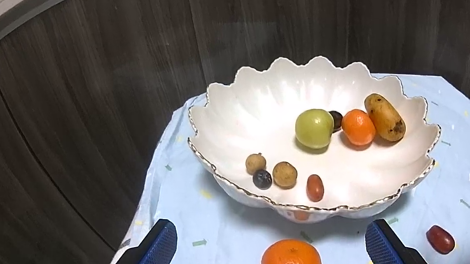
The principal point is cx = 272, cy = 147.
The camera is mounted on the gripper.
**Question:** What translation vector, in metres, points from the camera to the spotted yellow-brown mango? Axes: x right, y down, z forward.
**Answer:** 0.133, -0.040, 0.276

